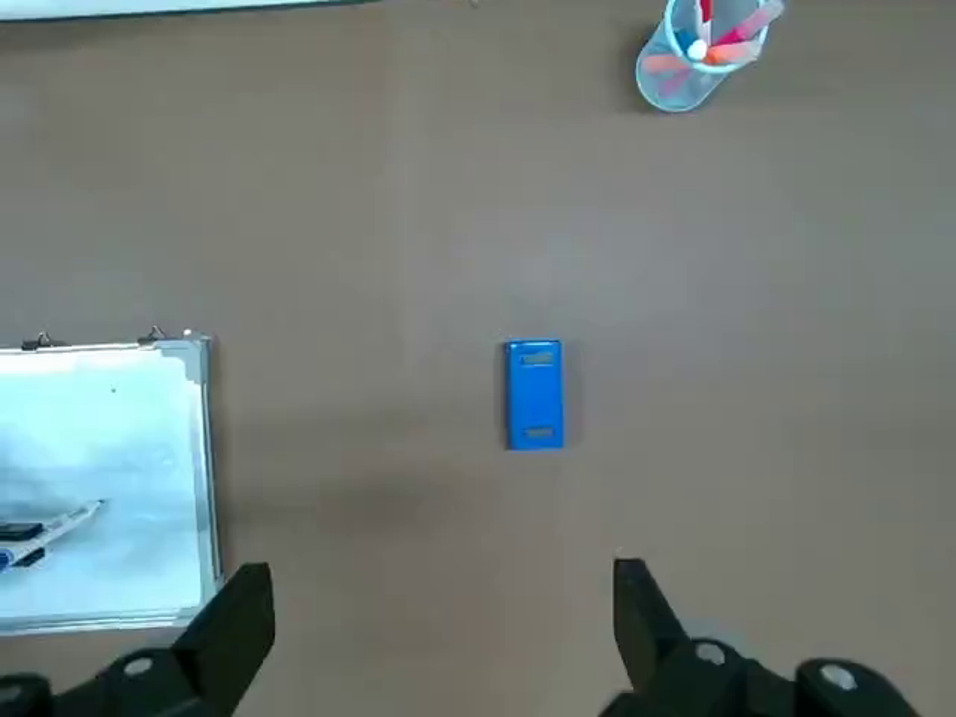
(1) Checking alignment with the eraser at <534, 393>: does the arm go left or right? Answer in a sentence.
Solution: The answer is right.
